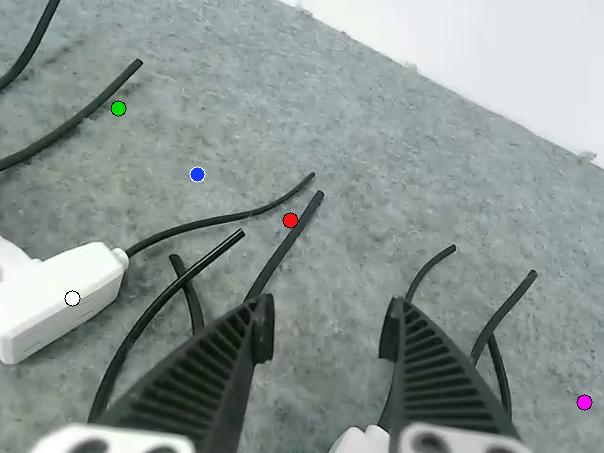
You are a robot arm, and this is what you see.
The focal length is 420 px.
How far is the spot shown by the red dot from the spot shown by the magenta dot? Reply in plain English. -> Somewhere around 20.1 cm.
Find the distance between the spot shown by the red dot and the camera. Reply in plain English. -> Around 25.7 cm.
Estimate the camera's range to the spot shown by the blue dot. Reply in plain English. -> Roughly 25.5 cm.
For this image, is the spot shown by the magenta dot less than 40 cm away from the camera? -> Yes.
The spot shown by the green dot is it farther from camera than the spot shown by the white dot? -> Yes.
